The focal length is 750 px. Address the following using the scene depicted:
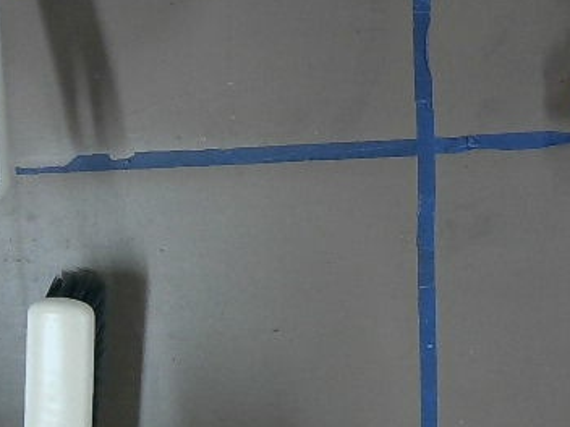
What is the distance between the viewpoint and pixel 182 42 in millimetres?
447

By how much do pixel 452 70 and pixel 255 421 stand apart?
245 mm

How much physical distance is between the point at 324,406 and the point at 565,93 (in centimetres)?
23.5

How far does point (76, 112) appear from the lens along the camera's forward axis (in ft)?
1.492

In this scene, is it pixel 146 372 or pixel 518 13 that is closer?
pixel 518 13

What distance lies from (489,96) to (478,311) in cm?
12.8

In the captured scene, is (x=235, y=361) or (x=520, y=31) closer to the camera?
(x=520, y=31)

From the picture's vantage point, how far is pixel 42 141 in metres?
0.458

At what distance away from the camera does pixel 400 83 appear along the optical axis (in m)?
0.444

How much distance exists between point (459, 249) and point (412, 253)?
0.028m

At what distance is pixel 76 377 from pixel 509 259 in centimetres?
26.3

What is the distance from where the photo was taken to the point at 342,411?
470 millimetres

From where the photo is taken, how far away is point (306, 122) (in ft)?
1.474

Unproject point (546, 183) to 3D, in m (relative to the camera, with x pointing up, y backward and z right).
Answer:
(0.017, -0.448, 0.152)

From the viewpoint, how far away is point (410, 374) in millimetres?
465

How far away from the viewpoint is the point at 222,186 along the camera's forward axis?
0.456 metres

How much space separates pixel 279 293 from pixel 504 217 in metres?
0.141

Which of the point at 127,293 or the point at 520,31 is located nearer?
the point at 520,31

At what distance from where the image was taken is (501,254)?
454 mm

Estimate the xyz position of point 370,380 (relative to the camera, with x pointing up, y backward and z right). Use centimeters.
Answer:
(-10.4, -46.7, 5.3)

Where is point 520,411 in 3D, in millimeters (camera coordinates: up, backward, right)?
(-122, -465, 144)
